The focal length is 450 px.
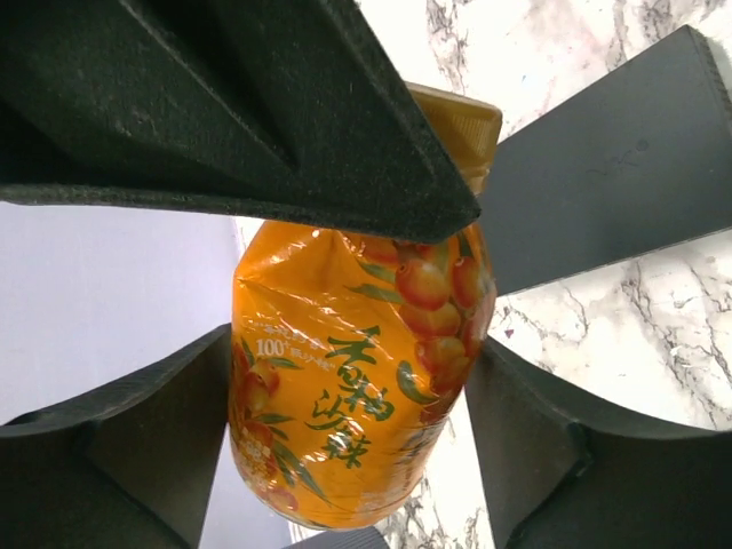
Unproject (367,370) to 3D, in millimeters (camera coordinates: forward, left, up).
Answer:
(99, 0, -20)

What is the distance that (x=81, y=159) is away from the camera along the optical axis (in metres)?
0.07

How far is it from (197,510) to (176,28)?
0.11m

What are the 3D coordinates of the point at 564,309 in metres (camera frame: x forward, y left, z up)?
(0.304, -0.132, -0.020)

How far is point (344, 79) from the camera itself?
0.07 m

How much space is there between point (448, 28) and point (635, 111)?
0.19 m

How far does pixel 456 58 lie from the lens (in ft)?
1.17

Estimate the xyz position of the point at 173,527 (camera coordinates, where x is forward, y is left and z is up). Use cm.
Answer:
(10.0, 4.4, -5.6)

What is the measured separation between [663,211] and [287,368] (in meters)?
0.22

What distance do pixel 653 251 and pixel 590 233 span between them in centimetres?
3.4

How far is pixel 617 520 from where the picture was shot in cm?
6.1

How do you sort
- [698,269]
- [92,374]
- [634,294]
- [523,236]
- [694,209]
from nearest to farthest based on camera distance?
[694,209]
[698,269]
[634,294]
[523,236]
[92,374]

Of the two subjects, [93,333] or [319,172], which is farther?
[93,333]

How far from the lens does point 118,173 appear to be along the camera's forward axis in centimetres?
7.4

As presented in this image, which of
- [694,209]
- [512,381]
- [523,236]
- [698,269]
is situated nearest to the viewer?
[512,381]

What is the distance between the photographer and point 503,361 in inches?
4.28

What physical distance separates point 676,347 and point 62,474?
0.29 meters

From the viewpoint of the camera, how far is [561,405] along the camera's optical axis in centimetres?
8.3

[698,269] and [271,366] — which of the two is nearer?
[271,366]

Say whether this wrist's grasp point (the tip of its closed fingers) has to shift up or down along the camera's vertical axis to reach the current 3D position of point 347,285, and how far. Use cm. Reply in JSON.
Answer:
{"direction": "up", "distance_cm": 1.8}

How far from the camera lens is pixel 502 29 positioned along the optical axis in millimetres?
321

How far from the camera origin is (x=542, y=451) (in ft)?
0.26

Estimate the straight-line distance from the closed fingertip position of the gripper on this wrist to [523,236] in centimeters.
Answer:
18.7

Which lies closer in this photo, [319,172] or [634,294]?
[319,172]

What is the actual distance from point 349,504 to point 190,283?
68.3 cm

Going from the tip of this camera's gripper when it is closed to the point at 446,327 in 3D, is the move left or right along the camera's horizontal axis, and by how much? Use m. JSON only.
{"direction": "right", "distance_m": 0.024}

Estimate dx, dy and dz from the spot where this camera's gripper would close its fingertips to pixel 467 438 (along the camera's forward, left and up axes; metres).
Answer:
(0.238, -0.091, -0.118)
